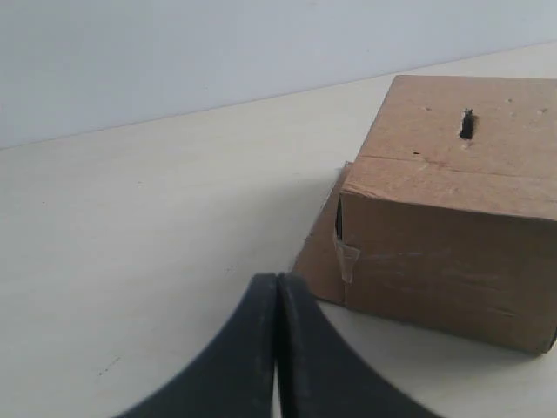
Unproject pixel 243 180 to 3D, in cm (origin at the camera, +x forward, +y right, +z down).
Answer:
(49.6, -3.9, -1.0)

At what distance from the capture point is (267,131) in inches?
23.14

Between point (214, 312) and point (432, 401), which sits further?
point (214, 312)

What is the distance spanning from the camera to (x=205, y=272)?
384mm

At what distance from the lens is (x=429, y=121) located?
1.032ft

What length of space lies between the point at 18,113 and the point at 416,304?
1.998 feet

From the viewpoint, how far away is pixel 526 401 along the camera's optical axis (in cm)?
25.8

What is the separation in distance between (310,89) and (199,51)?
18.0 centimetres

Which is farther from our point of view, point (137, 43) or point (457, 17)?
point (457, 17)

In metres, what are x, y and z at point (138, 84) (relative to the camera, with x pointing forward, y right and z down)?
(0.632, -0.203, -0.155)

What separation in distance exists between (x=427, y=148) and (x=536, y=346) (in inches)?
5.66

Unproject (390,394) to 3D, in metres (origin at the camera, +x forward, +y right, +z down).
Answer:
(0.065, 0.017, 0.031)

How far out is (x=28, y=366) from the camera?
33.2 centimetres

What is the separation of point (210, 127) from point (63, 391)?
15.48 inches

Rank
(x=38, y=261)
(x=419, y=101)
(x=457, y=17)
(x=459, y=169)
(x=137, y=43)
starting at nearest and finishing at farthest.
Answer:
(x=459, y=169)
(x=419, y=101)
(x=38, y=261)
(x=137, y=43)
(x=457, y=17)

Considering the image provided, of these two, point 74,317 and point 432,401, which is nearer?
point 432,401

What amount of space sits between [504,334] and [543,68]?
49.6 centimetres

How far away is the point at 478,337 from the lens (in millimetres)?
293

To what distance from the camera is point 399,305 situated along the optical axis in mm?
303

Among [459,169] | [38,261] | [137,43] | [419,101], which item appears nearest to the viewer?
[459,169]

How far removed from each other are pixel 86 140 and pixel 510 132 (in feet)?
1.86

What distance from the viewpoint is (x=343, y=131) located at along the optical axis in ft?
1.83

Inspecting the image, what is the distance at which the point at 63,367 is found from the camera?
0.33 m
